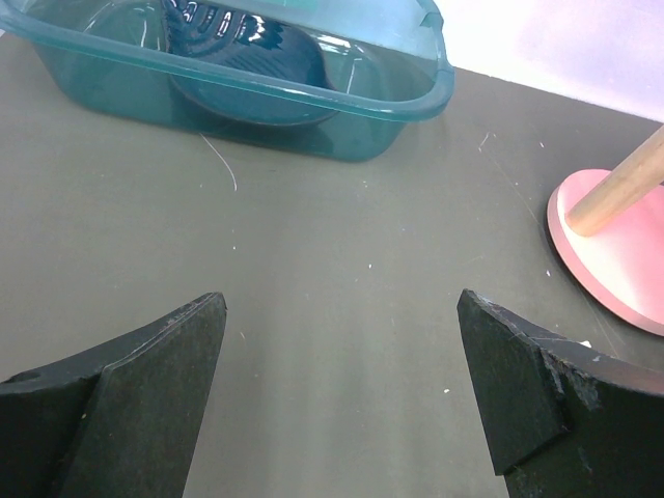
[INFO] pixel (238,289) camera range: 28.3 cm.
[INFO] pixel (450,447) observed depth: 25.8 cm.
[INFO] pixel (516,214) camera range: 39.3 cm.
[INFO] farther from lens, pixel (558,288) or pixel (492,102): Pixel (492,102).
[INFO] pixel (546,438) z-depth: 8.3 cm.
